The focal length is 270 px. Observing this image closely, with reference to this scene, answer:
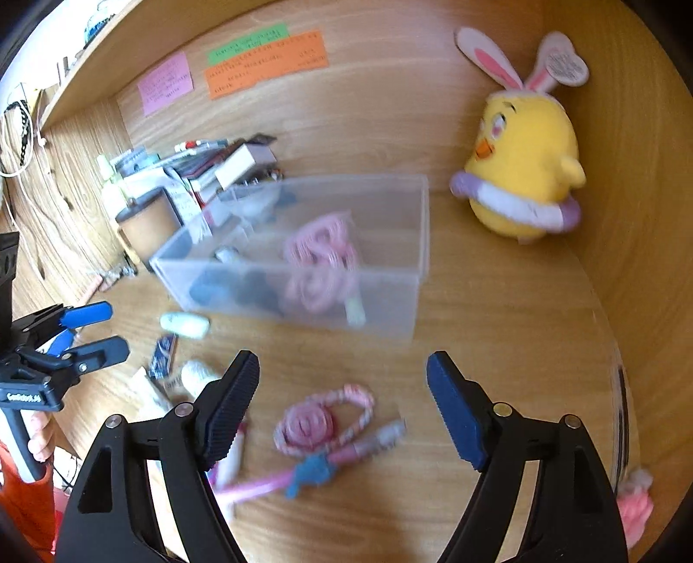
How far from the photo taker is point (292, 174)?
0.414 m

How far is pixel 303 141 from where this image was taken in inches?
14.61

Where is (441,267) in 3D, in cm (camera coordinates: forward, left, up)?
(26.0, -10.2, 2.1)

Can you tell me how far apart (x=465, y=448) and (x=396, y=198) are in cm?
26.3

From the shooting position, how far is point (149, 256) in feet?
1.062

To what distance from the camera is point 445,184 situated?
0.371 m

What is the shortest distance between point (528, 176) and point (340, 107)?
269 millimetres

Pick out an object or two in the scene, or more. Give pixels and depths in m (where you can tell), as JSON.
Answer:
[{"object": "clear plastic bin", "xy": [390, 299]}, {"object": "pink pen", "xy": [260, 485], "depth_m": 0.123}, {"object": "coiled pink cord", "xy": [308, 425]}, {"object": "yellow plush chick", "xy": [524, 173], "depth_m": 0.192}]

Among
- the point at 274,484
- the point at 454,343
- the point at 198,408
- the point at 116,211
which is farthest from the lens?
the point at 116,211

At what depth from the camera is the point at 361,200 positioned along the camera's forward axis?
295 millimetres

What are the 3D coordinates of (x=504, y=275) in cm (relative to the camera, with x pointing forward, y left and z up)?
(23.6, -16.6, 1.3)

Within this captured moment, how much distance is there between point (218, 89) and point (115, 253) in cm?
38.8

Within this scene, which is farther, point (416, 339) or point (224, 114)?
point (224, 114)

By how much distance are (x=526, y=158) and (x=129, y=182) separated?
534 millimetres

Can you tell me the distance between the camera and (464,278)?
9.58 inches

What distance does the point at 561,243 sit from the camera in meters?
0.253

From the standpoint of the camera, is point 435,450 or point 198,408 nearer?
point 198,408

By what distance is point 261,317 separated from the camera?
0.808 feet
